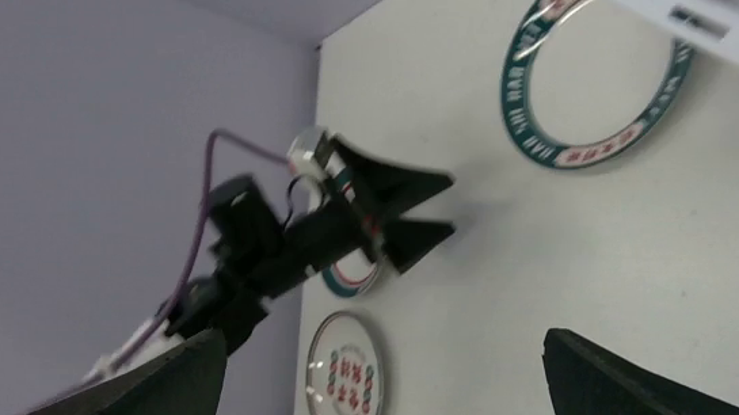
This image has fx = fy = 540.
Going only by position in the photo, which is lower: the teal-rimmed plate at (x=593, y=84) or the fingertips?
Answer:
The fingertips
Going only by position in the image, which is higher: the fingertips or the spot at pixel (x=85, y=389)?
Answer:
The fingertips
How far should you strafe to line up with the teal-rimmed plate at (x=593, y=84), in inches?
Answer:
7.7 inches to the right
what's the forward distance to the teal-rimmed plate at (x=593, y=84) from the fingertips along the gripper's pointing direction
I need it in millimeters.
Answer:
Approx. 366 millimeters
